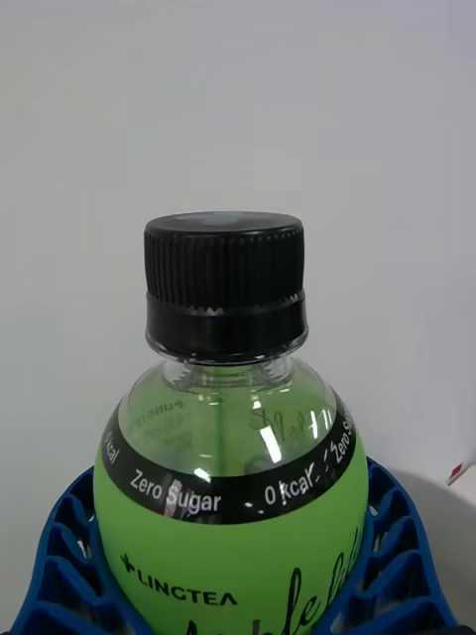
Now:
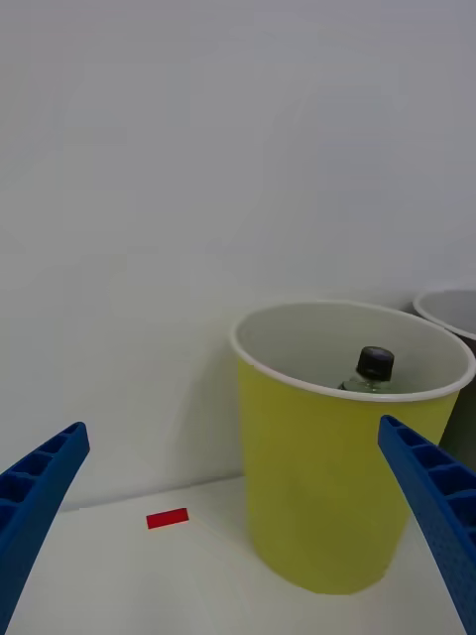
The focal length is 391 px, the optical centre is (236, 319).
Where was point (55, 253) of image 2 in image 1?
out of view
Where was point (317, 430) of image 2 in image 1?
out of view
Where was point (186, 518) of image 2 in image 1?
out of view
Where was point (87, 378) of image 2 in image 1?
out of view
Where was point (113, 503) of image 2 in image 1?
out of view
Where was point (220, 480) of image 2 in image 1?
out of view
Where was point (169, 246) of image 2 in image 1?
out of view
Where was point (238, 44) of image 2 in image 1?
out of view
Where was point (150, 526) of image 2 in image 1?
out of view
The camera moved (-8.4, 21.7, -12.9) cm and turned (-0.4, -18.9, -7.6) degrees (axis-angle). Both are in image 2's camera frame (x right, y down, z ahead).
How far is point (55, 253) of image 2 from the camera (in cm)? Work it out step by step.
Match in image 1: out of view, so can't triangulate
Depth by eye: about 34.9 cm
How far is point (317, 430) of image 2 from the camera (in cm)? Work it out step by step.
Match in image 1: out of view, so can't triangulate
Depth by eye: about 28.2 cm
